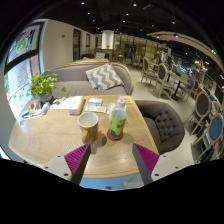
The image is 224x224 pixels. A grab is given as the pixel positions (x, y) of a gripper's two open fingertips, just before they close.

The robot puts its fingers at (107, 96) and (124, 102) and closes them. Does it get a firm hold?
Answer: No

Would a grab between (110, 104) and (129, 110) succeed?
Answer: Yes

